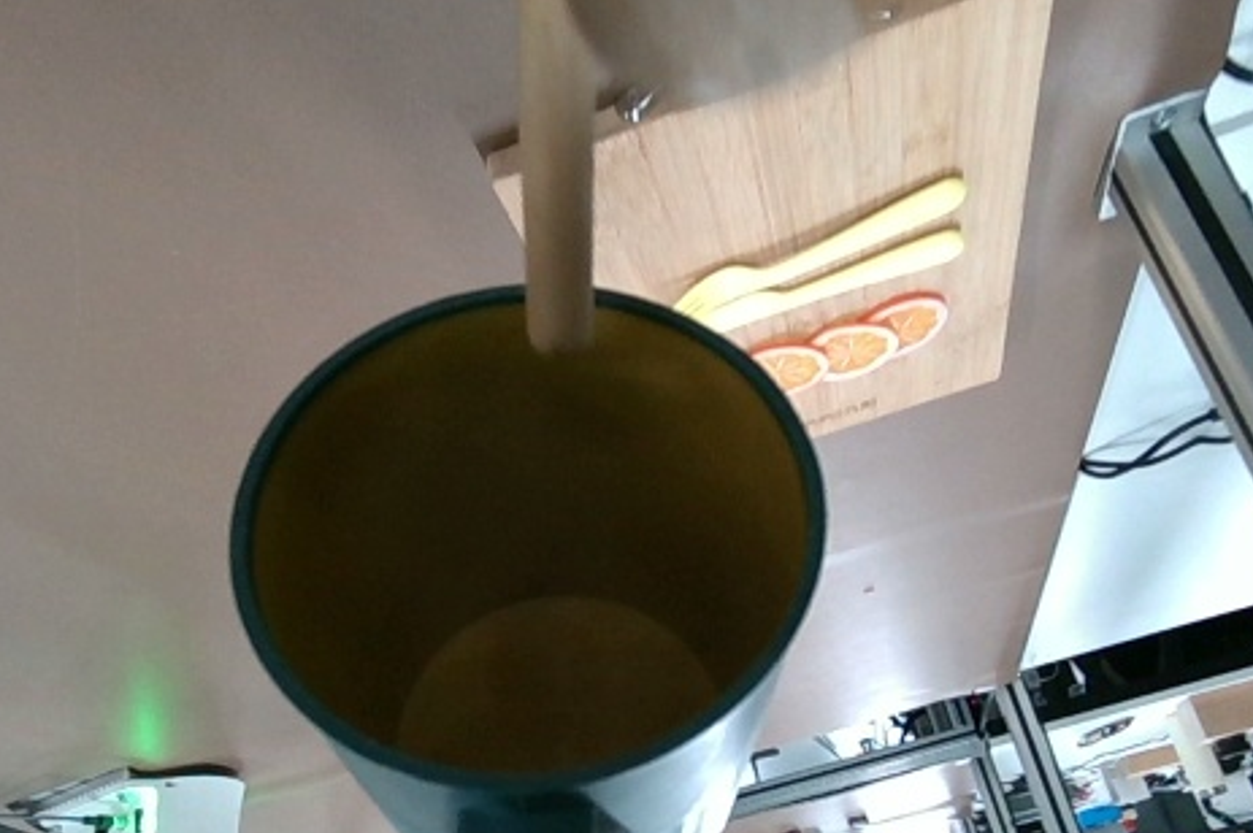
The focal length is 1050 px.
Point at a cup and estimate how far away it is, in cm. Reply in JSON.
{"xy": [526, 569], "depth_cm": 20.9}
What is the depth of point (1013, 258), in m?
0.580
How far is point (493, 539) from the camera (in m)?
0.199
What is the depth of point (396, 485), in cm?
17.6
